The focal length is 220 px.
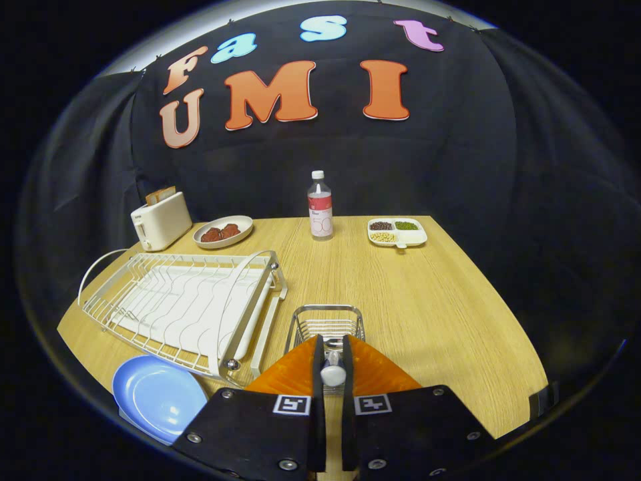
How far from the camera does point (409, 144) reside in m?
0.587

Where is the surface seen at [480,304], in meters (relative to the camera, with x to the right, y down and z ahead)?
(0.273, 0.124, 0.285)

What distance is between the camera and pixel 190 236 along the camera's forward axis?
65.2cm

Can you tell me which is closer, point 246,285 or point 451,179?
point 246,285

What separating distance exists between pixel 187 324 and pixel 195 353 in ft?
0.223

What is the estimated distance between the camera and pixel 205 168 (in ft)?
2.408

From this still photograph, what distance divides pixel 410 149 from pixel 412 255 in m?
0.404

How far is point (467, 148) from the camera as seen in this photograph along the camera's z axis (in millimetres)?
543

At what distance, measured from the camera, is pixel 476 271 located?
0.366m

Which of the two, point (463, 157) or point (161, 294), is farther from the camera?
point (463, 157)

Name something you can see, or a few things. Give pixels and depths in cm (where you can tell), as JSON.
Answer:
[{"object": "round light-blue plate", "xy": [159, 397]}, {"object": "spoon", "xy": [333, 374], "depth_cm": 8.7}, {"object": "light wooden table", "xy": [432, 314], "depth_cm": 29.3}, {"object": "clear plastic bottle", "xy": [320, 207]}, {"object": "oval beige dish", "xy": [224, 232], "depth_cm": 61.5}, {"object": "white wire dish rack", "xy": [185, 304]}]

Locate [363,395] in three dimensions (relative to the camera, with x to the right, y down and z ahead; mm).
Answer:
(17, 74, 67)

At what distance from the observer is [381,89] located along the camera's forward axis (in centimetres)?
50.2

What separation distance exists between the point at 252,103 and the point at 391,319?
0.811 m

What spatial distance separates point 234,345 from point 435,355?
0.823ft

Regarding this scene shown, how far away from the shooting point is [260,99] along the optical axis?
22.58 inches

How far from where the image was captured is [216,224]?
68.0 centimetres

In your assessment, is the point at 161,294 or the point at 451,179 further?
the point at 451,179
